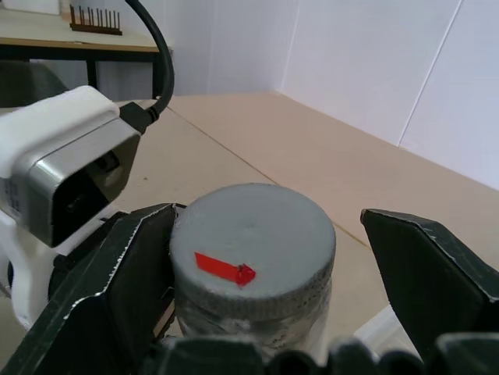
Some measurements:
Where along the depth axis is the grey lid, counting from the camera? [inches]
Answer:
3.0 in
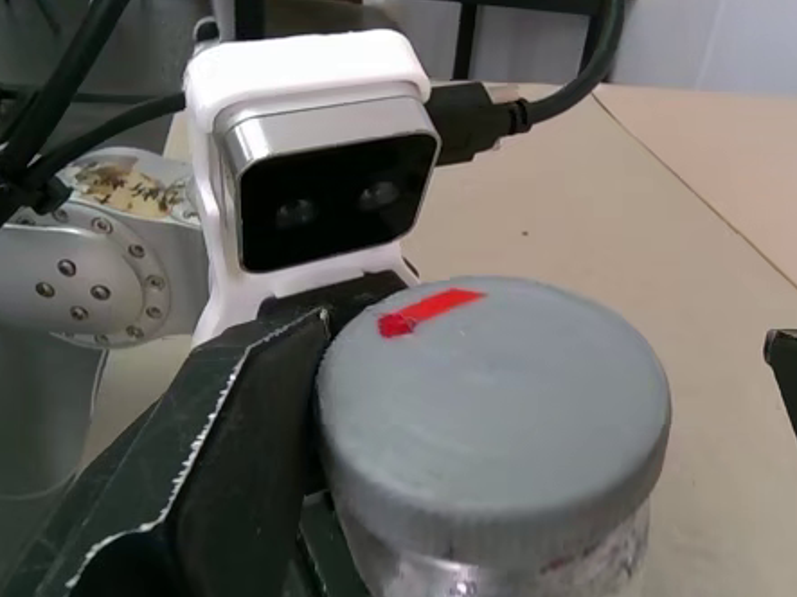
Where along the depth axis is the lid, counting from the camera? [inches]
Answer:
3.5 in
